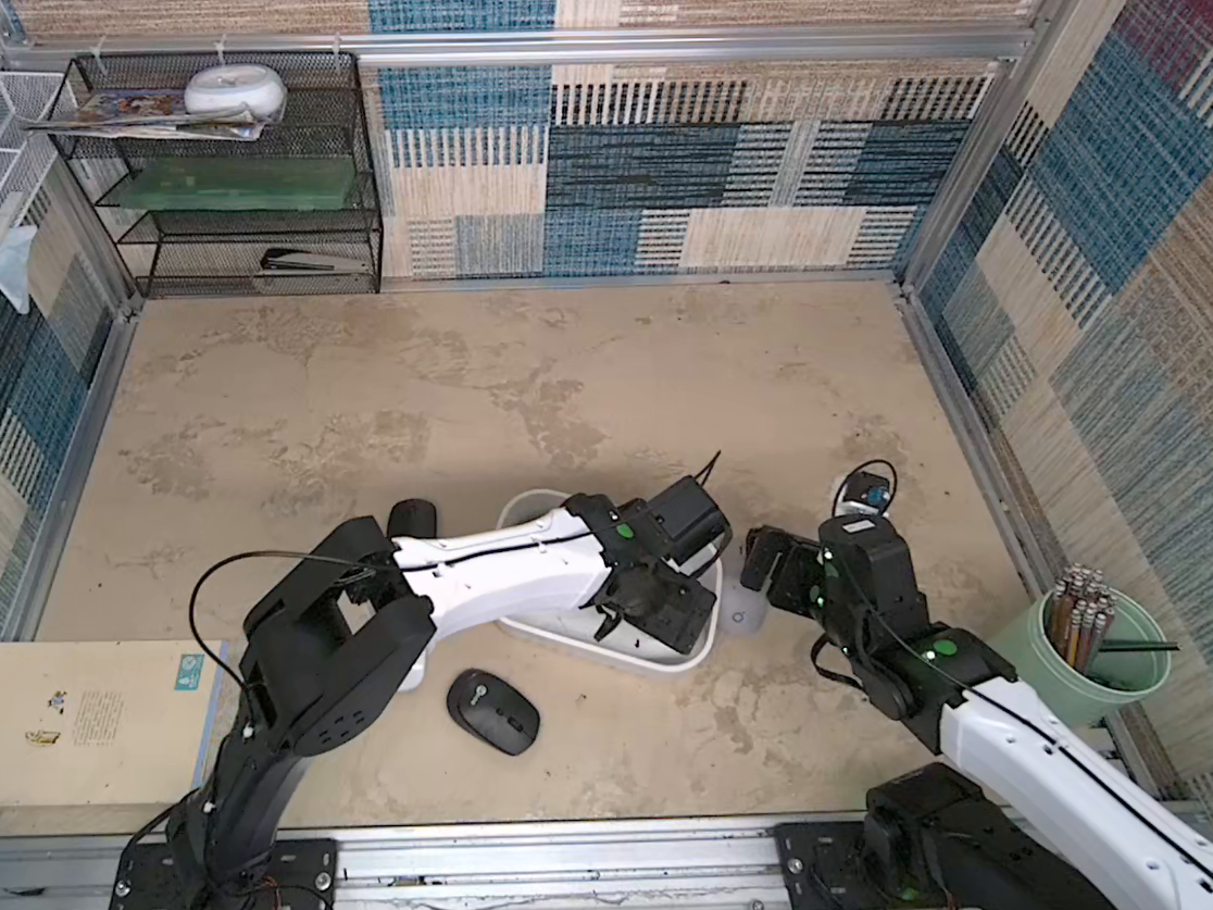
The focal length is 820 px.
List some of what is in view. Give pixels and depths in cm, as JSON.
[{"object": "black Lecoo mouse", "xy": [484, 706], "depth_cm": 82.8}, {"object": "black wire shelf rack", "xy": [203, 176], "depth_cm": 99.8}, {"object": "green pencil cup", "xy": [1055, 632], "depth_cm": 74.9}, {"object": "green mat on shelf", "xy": [185, 185], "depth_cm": 99.8}, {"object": "magazine on shelf", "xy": [147, 112], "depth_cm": 93.5}, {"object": "white round device on shelf", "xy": [255, 95], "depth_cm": 89.9}]
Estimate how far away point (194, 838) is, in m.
0.636
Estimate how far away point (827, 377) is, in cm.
112.6
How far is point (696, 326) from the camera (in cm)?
118.7
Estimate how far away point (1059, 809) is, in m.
0.503
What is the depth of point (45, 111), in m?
0.877
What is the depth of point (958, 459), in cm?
104.0
